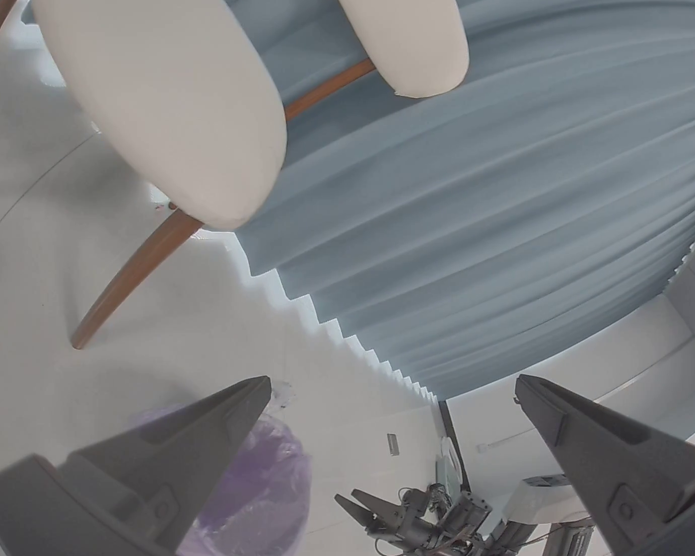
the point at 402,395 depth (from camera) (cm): 167.6
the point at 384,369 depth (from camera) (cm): 159.4
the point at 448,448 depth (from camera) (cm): 198.4
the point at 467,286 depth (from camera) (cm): 102.1
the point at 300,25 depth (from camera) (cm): 41.0
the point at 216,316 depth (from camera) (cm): 66.7
